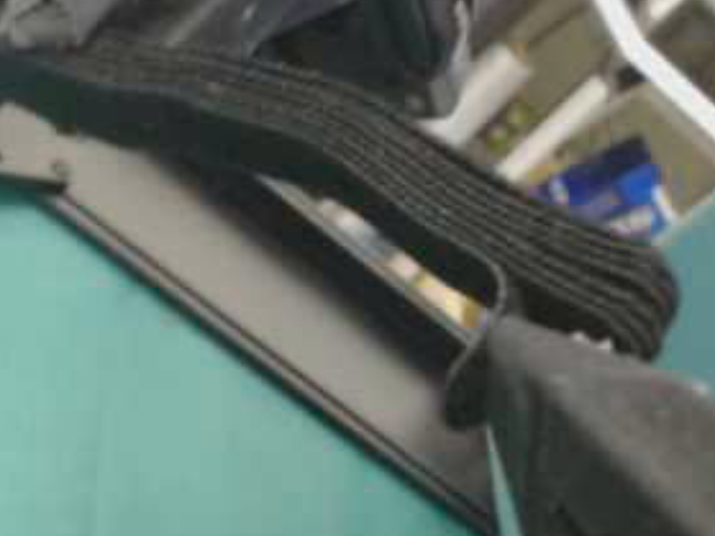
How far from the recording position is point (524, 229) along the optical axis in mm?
163

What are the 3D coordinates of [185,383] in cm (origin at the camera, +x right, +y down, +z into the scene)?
(-6.9, 4.7, 67.1)

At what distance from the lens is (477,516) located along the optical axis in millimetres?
786

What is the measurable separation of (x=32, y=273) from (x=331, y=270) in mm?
241

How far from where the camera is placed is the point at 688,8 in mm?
2403

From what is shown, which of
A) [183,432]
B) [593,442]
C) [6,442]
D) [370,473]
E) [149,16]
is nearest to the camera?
[593,442]

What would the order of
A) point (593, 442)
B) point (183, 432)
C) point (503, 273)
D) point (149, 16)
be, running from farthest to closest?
point (183, 432)
point (149, 16)
point (503, 273)
point (593, 442)

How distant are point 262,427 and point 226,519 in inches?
3.11

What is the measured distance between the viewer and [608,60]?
2.43 meters

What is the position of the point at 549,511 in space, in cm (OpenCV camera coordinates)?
(1.6, 2.0, 14.1)

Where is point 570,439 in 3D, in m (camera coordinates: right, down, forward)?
(0.017, 0.014, 0.133)

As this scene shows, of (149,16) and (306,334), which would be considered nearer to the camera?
(149,16)

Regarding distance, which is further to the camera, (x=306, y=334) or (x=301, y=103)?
(x=306, y=334)

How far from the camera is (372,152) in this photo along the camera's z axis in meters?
0.17

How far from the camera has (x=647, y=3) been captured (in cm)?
243.4

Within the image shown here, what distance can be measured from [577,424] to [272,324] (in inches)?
24.70

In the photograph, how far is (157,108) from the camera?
0.599ft

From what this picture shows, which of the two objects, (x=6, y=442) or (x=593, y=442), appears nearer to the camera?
(x=593, y=442)

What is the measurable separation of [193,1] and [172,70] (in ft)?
0.09

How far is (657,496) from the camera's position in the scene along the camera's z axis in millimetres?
114

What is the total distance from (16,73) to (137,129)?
0.64 inches

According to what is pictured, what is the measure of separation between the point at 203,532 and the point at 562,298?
1.515 feet

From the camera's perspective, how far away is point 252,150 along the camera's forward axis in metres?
0.18
